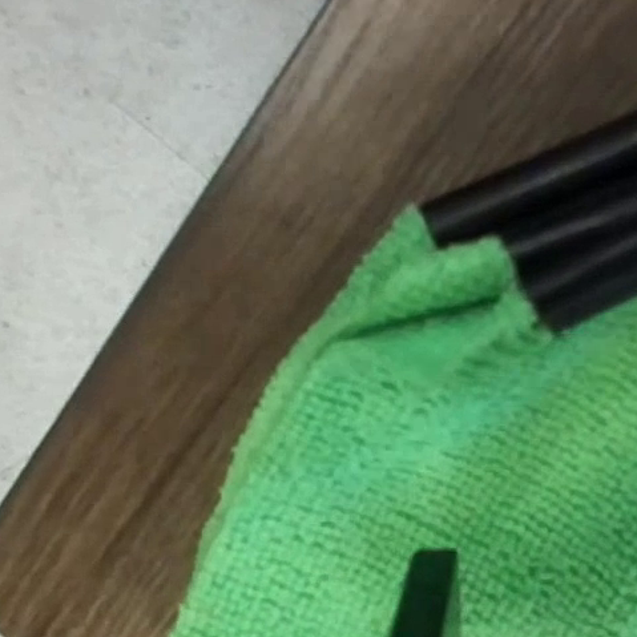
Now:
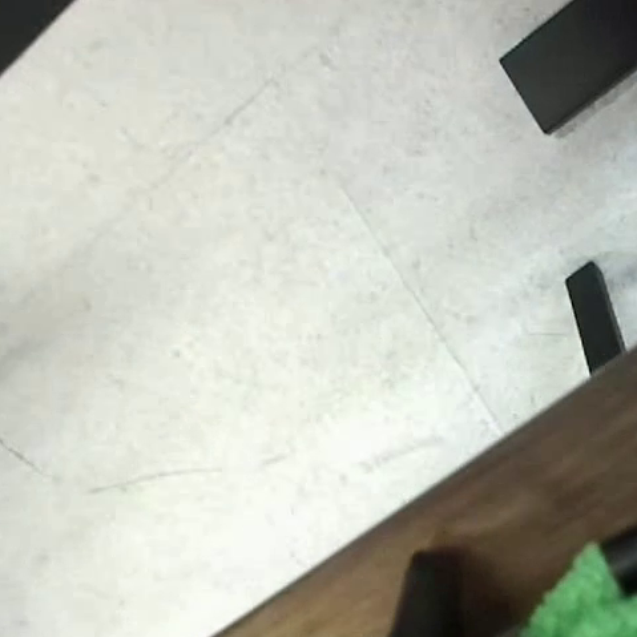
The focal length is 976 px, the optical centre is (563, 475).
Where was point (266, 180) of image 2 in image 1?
[29, 117]
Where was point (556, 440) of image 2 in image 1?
[256, 164]
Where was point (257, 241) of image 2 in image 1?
[44, 185]
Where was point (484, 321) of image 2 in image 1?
hidden
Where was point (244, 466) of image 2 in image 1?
hidden
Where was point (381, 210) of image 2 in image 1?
[159, 115]
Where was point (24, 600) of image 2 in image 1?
out of view
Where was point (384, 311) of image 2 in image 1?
hidden
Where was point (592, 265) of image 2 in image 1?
hidden
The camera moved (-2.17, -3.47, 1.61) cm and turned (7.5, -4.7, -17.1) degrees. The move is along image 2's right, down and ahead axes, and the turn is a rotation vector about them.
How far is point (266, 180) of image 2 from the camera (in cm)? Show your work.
Match in image 1: (29, 117)
Lens distortion: small
Without the rotation = (29, 117) rotated by (-7.5, 4.7, 17.1) degrees = (248, 147)
Shift in y = 147 − 180 = -33 px
Pixels from centre = 147 − 475 = -328 px
Depth = (focal length × move down − pixels from centre × move ahead) ÷ shift = (976 × (-3.47) − (-328) × 1.61) ÷ (-33) = (-3386.72 − (-528.08)) ÷ (-33) = -2858.64 ÷ (-33) = 86.6 cm
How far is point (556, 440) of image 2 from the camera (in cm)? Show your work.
Match in image 1: (256, 164)
Lens distortion: small
Without the rotation = (256, 164) rotated by (-7.5, 4.7, 17.1) degrees = (430, 242)
Shift in y = 242 − 440 = -198 px
Pixels from centre = 242 − 475 = -233 px
Depth = (focal length × move down − pixels from centre × move ahead) ÷ shift = (976 × (-3.47) − (-233) × 1.61) ÷ (-198) = (-3386.72 − (-375.13)) ÷ (-198) = -3011.59 ÷ (-198) = 15.2 cm
